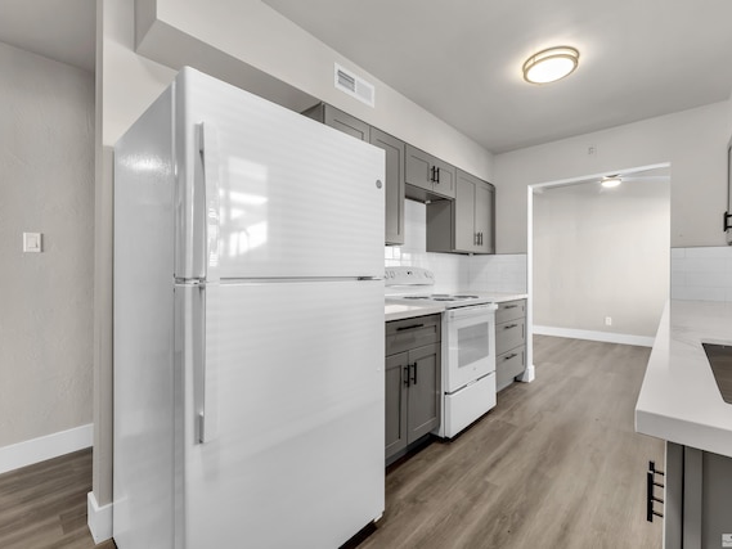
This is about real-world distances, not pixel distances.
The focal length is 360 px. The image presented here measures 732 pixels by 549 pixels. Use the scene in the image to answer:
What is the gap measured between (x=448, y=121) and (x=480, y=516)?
3.09m

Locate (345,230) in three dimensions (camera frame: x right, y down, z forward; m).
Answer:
(-0.08, -0.17, 1.43)

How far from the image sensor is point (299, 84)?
2.04 m

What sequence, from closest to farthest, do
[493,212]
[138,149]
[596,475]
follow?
[138,149]
[596,475]
[493,212]

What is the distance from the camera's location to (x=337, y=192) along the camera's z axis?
1.39m

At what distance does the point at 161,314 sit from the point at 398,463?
1695 mm

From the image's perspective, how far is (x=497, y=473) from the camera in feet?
6.82

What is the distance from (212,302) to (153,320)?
0.34 metres

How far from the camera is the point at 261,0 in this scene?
1855 mm

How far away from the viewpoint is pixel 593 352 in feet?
16.2

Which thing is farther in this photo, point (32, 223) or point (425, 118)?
point (425, 118)

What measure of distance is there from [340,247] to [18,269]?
222 cm

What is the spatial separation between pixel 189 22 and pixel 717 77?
11.4 ft

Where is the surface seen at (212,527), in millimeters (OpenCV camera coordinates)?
(-445, 736, 1039)

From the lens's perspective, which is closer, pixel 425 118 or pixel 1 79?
pixel 1 79

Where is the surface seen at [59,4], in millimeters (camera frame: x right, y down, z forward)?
(-1567, -1382, 1826)

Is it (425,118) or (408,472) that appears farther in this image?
(425,118)

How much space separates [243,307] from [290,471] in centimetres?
60

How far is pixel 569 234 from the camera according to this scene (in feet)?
19.8

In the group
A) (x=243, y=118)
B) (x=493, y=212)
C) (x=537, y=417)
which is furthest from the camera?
(x=493, y=212)

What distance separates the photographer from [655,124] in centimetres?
322

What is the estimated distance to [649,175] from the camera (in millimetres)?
5070

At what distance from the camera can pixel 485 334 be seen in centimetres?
288
